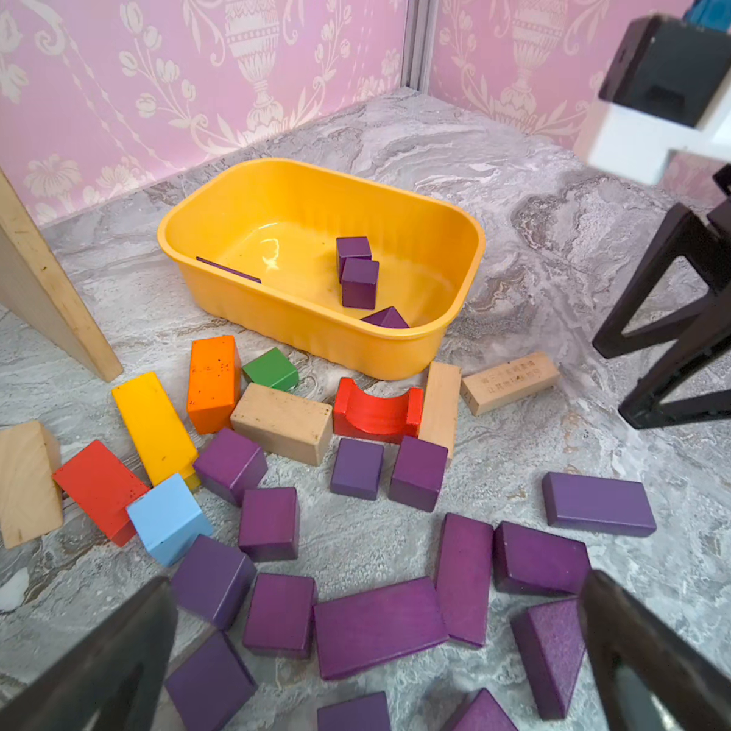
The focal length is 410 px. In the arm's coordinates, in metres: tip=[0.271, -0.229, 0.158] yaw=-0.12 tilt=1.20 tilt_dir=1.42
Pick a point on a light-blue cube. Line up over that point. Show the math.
Light-blue cube: at (170, 521)
Spot straight below the gripper: (363, 670)
Offset right in the image: about -0.104 m
Offset up in the image: about 0.060 m
Image right, in the arm's axes = (cos(yaw), sin(yaw)) = (cos(-0.12), sin(-0.12)) = (0.993, -0.120)
Image up, in the arm's axes = (-sin(yaw), cos(yaw)) = (0.120, 0.993)
Move = offset right * image right + offset up * image up = -0.104 * (0.993, -0.120) + 0.060 * (0.120, 0.993) = (-0.096, 0.072) m
New position = tip + move = (0.271, -0.229) + (-0.096, 0.072) = (0.175, -0.157) m
Distance to move = sqrt((-0.096)^2 + 0.072^2) = 0.120 m
Lined up to begin with (within 0.02 m)? 0.120 >= 0.02, so no
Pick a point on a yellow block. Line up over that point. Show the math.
Yellow block: at (154, 424)
Spot straight below the gripper: (363, 670)
Offset right in the image: about -0.140 m
Offset up in the image: about 0.125 m
Image right, in the arm's axes = (cos(yaw), sin(yaw)) = (cos(-0.12), sin(-0.12)) = (0.993, -0.120)
Image up, in the arm's axes = (-sin(yaw), cos(yaw)) = (0.120, 0.993)
Move = offset right * image right + offset up * image up = -0.140 * (0.993, -0.120) + 0.125 * (0.120, 0.993) = (-0.124, 0.141) m
New position = tip + move = (0.271, -0.229) + (-0.124, 0.141) = (0.147, -0.088) m
Distance to move = sqrt((-0.124)^2 + 0.141^2) = 0.188 m
Lined up to begin with (within 0.02 m)? 0.188 >= 0.02, so no
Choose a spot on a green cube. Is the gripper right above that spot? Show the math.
Green cube: at (271, 371)
Spot straight below the gripper: (363, 670)
Offset right in the image: about -0.071 m
Offset up in the image: about 0.170 m
Image right, in the arm's axes = (cos(yaw), sin(yaw)) = (cos(-0.12), sin(-0.12)) = (0.993, -0.120)
Image up, in the arm's axes = (-sin(yaw), cos(yaw)) = (0.120, 0.993)
Move = offset right * image right + offset up * image up = -0.071 * (0.993, -0.120) + 0.170 * (0.120, 0.993) = (-0.050, 0.177) m
New position = tip + move = (0.271, -0.229) + (-0.050, 0.177) = (0.221, -0.052) m
Distance to move = sqrt((-0.050)^2 + 0.177^2) = 0.184 m
Lined up (within 0.02 m)? 0.184 >= 0.02, so no
